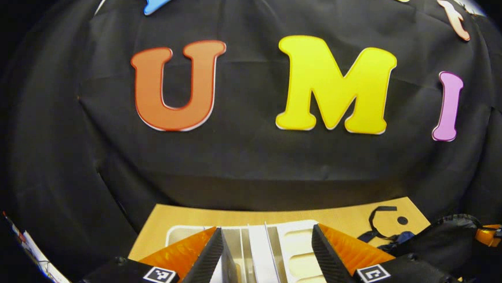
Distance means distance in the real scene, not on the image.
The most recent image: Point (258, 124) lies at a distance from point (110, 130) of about 0.482 m.
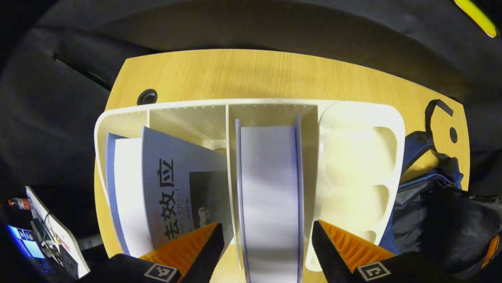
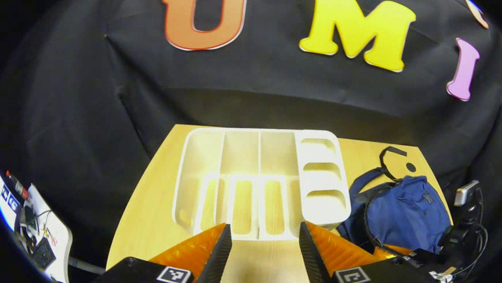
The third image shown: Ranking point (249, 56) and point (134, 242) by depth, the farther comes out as point (249, 56).
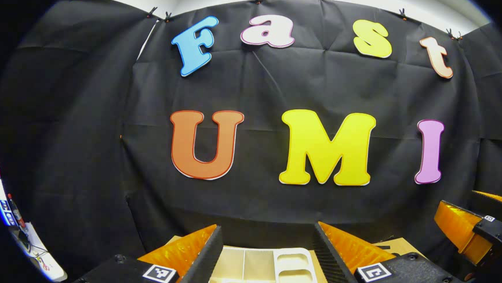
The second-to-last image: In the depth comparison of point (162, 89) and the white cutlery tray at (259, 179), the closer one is the white cutlery tray at (259, 179).
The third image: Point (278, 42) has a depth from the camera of 0.412 m.
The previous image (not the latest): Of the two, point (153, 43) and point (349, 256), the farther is point (153, 43).
